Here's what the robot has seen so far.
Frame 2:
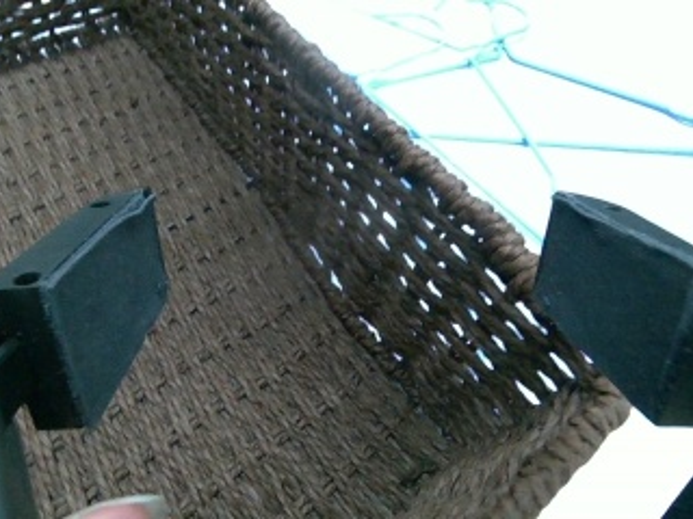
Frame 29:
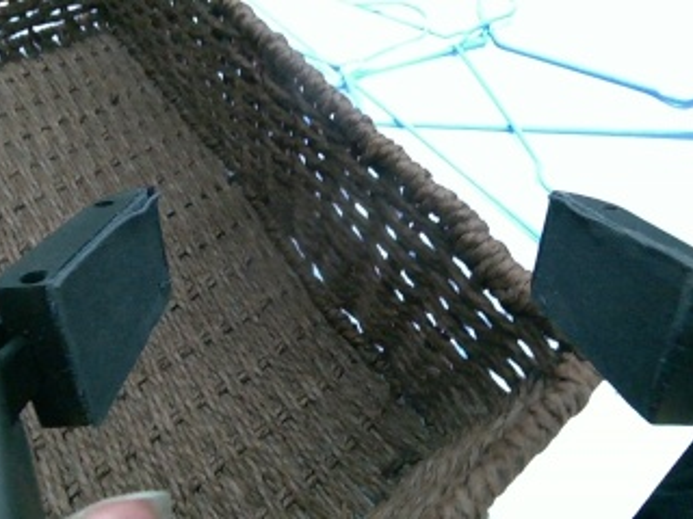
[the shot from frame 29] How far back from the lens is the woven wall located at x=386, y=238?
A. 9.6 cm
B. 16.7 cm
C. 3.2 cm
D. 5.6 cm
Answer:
B.
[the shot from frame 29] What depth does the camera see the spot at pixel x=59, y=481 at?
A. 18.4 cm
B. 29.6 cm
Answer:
A.
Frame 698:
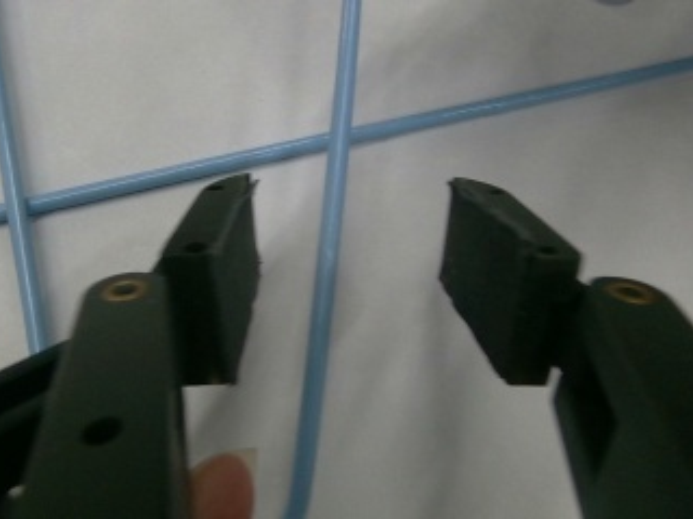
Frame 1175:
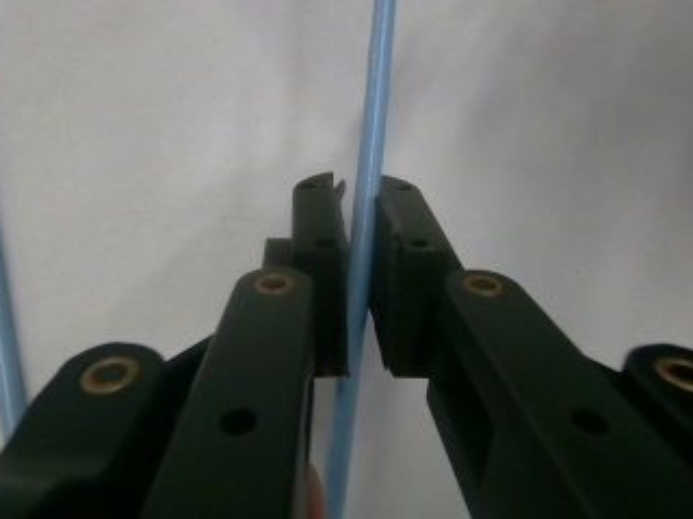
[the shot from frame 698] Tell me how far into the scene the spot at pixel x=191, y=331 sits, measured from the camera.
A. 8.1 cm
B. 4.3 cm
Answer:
A.
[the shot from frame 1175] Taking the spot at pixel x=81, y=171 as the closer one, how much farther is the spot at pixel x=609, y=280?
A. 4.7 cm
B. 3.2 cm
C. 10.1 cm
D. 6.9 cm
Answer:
B.
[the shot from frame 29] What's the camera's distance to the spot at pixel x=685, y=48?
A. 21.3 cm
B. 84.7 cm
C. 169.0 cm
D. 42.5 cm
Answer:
D.
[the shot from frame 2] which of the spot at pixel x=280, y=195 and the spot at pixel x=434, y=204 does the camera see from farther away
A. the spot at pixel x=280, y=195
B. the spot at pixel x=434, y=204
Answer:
A.
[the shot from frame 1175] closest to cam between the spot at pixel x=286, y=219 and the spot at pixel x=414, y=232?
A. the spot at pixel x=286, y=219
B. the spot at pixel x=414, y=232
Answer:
B.
